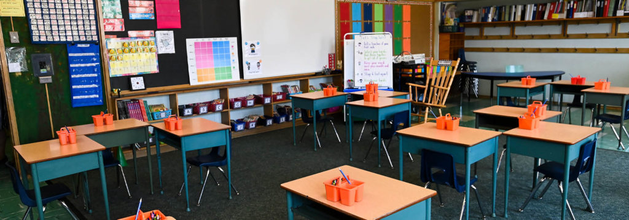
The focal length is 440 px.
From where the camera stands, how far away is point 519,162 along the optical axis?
5402 millimetres

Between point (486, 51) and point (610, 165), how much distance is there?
631 cm

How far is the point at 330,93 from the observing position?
6.32 m

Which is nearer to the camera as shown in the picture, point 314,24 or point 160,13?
point 160,13

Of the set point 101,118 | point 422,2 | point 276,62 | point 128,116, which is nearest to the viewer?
point 101,118

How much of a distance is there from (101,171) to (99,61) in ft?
8.65

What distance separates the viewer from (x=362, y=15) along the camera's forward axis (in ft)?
29.6

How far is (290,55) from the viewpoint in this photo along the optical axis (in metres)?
7.91

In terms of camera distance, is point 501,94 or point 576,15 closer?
point 501,94

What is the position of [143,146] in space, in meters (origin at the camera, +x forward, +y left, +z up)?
(6.14, 2.40, -0.51)

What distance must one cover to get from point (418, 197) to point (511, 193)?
2.41 metres

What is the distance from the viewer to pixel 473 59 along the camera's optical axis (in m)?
11.4

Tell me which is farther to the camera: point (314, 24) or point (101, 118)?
point (314, 24)

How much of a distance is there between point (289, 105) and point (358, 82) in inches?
53.7

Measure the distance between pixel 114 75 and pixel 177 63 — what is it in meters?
0.93

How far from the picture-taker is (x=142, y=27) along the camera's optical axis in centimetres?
612

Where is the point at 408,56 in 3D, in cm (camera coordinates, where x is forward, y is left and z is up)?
(964, -208, 117)

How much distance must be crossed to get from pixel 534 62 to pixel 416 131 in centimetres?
767

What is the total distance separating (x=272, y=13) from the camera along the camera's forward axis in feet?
24.8

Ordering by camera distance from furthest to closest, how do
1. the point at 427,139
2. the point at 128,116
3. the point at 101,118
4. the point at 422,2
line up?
the point at 422,2 → the point at 128,116 → the point at 101,118 → the point at 427,139

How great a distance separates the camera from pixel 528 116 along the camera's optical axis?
383 cm

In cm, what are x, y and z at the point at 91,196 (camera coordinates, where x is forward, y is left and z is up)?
(456, 233, -91)

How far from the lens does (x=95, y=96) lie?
5.75m
